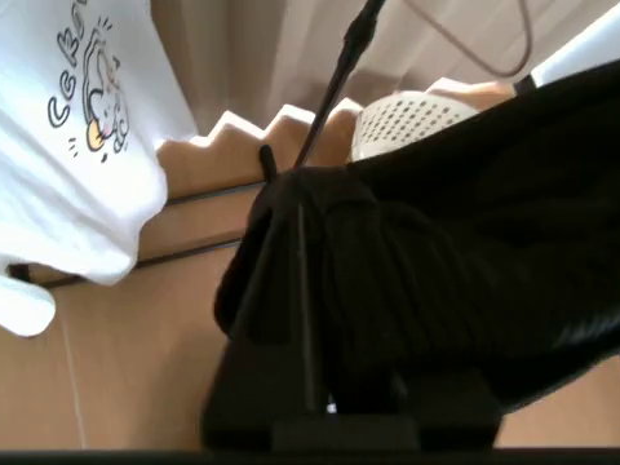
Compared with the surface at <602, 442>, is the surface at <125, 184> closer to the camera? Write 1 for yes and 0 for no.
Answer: 1
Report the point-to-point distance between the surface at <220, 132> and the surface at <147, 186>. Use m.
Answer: approx. 0.6 m
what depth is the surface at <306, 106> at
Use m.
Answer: approx. 1.4 m
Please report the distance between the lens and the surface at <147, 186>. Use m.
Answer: approx. 0.8 m
